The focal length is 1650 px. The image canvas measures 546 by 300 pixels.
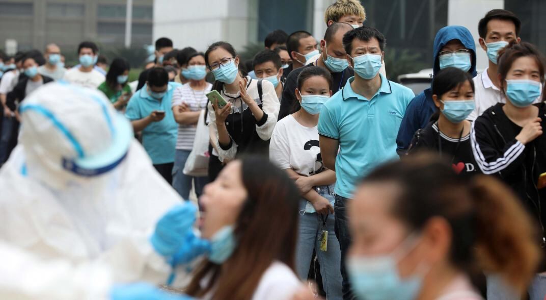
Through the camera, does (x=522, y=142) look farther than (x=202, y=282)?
Yes

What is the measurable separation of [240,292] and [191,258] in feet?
0.64

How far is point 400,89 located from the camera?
36.5ft

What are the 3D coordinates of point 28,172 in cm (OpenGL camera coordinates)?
(-82, -8, -557)

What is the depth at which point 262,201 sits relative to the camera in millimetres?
5516

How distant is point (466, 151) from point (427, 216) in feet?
16.1

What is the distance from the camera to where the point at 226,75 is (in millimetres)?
13102

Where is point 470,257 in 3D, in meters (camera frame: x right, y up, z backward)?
(0.55, -0.30, -4.59)

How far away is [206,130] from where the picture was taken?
15117 millimetres

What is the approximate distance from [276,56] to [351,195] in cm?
513

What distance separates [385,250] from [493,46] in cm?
692

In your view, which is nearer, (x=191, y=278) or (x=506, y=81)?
(x=191, y=278)

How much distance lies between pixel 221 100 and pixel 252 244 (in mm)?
7368

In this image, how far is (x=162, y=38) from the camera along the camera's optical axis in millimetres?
24734

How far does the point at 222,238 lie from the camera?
17.7ft

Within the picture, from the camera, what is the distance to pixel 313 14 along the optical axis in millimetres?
44844

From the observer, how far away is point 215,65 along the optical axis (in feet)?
43.5

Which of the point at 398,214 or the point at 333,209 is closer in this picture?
the point at 398,214

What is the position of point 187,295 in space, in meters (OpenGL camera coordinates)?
(-0.30, -0.51, -5.80)

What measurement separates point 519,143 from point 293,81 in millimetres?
4029

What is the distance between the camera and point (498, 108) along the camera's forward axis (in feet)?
30.9

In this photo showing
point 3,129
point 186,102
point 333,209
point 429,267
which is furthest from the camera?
point 3,129

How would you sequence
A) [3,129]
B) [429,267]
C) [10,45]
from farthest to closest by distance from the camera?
1. [10,45]
2. [3,129]
3. [429,267]
